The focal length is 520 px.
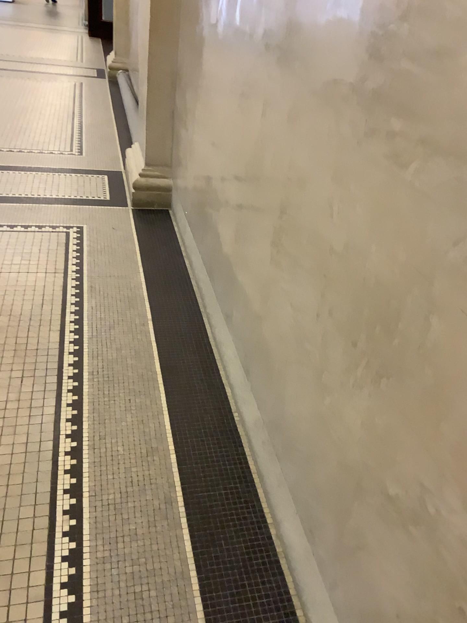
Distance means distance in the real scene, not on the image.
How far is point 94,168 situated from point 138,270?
5.34 feet

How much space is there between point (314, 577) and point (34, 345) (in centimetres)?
153

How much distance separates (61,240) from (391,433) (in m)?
2.62

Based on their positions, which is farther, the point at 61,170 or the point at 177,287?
the point at 61,170

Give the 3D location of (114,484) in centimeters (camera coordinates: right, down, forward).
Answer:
(-41, 59, 175)

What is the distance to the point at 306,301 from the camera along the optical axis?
1.36m

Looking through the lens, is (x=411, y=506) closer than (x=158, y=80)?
Yes

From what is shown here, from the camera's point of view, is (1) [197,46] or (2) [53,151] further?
(2) [53,151]

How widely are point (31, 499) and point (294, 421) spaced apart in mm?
895

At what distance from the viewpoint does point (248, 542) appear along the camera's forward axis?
1.63 metres

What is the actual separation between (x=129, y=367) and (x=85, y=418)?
0.34 metres

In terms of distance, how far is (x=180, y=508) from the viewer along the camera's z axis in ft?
5.58

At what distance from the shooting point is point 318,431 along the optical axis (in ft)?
4.30

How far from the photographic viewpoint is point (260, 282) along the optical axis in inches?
68.1

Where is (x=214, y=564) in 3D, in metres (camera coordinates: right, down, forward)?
(-0.06, 0.77, 1.56)

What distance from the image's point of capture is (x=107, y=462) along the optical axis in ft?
5.99

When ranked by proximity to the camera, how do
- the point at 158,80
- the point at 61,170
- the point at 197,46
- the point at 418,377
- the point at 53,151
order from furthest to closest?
the point at 53,151, the point at 61,170, the point at 158,80, the point at 197,46, the point at 418,377

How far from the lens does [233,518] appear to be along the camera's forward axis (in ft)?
5.57

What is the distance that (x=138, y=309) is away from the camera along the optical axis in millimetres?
2650

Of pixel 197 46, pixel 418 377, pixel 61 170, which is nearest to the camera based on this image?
pixel 418 377

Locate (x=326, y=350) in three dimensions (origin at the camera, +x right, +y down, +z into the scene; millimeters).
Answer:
(222, 99, 1257)

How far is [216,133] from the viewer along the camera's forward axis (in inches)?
87.2

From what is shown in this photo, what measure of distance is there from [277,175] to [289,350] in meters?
0.52
